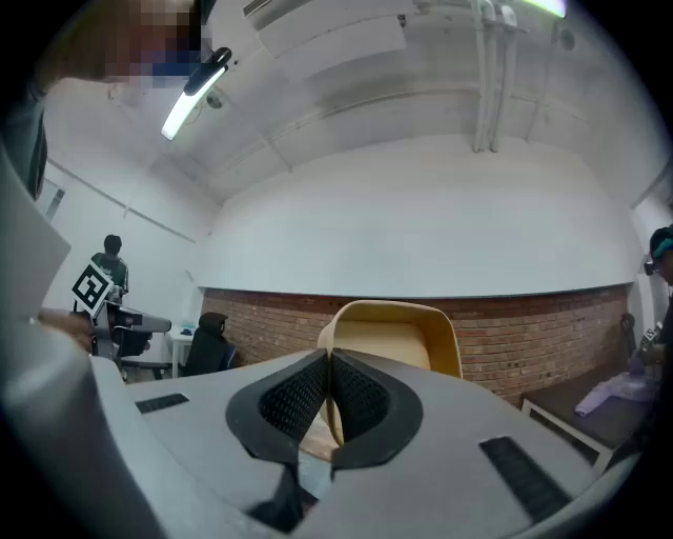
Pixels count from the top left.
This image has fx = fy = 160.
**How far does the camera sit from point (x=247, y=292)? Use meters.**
1.77 meters

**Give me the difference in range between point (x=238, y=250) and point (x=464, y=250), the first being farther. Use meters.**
0.96 meters

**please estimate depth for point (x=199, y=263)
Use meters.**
2.24 meters

